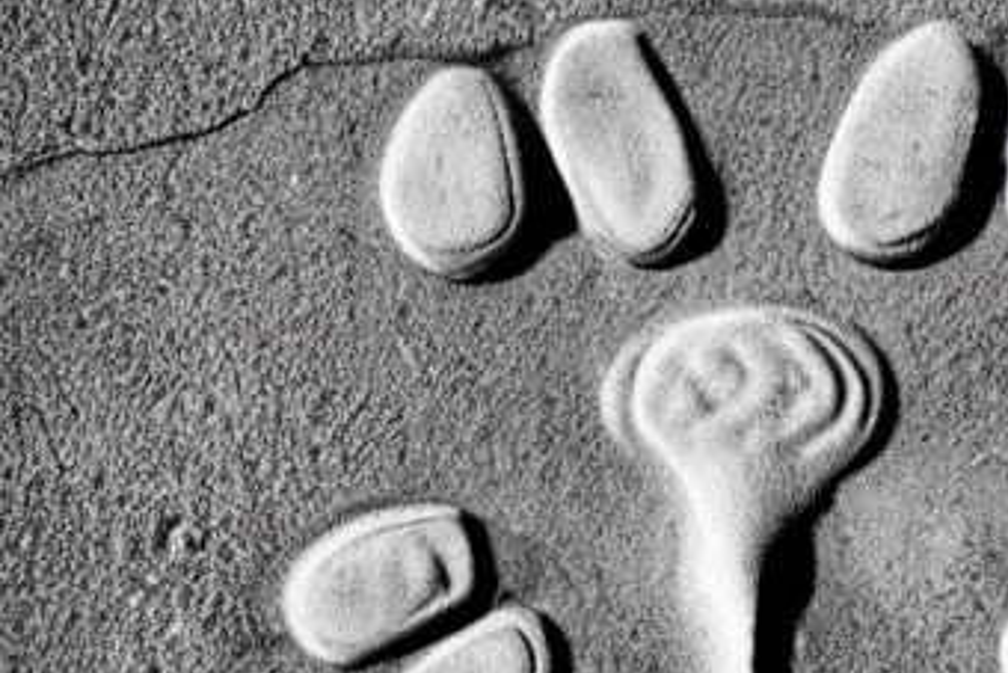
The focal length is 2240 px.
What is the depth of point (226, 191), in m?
0.451
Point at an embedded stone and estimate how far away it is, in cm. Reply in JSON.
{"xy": [902, 146], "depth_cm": 44.5}
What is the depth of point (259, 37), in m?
0.452
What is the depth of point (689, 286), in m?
0.450
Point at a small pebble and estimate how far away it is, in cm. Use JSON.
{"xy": [618, 143], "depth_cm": 44.5}
